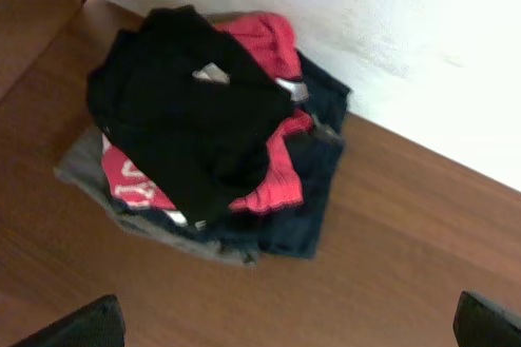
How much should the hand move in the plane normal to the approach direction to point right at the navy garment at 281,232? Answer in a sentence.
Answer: The in-plane displacement from the gripper axis to the navy garment at 281,232 amounts to 0.013 m left and 0.151 m down.
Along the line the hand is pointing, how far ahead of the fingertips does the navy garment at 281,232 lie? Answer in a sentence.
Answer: The navy garment at 281,232 lies ahead of the gripper tips, along the gripper axis, by 0.272 m.
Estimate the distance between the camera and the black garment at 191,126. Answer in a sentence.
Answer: The estimated depth of the black garment at 191,126 from the camera is 0.326 m.
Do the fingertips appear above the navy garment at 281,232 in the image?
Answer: No.
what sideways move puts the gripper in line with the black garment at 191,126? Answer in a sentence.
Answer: To be in line with the black garment at 191,126, the fingertips should slide 0.095 m left.
